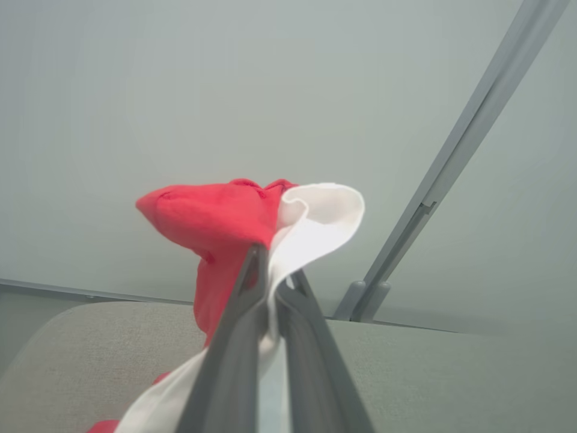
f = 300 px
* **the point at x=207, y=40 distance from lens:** 42.4 cm.
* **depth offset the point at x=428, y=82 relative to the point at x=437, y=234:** -21.7 cm.
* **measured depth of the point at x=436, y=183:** 62.7 cm.
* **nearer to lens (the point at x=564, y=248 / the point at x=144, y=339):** The point at x=144, y=339.
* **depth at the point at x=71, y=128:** 48.0 cm.
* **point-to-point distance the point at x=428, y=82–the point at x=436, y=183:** 21.7 cm.
